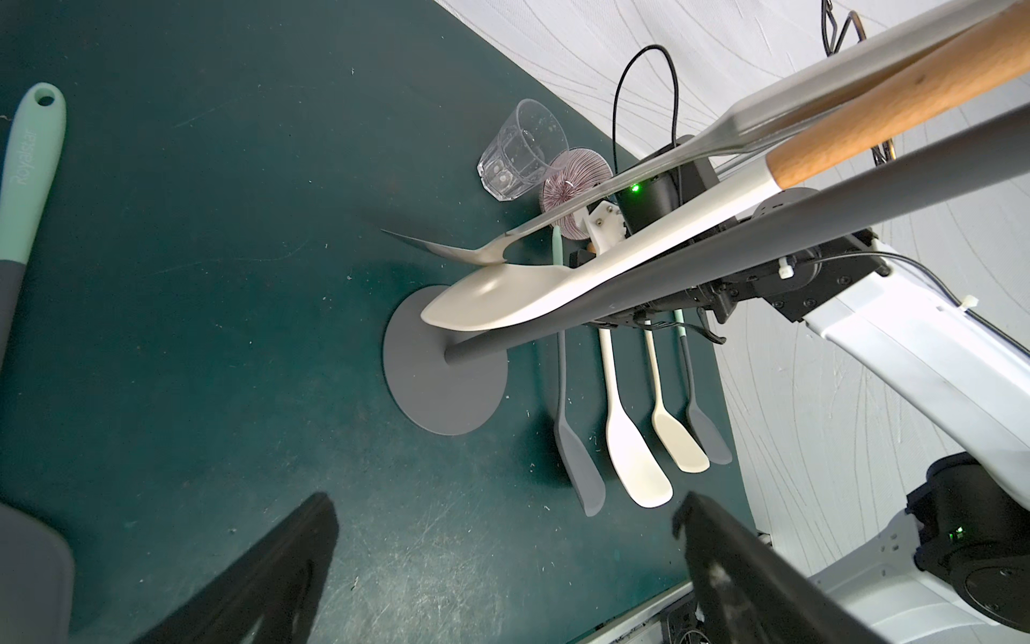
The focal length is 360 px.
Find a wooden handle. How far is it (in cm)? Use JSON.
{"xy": [906, 101], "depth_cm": 10.9}
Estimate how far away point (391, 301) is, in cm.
33.4
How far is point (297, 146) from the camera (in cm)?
31.6
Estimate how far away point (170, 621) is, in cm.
5.8
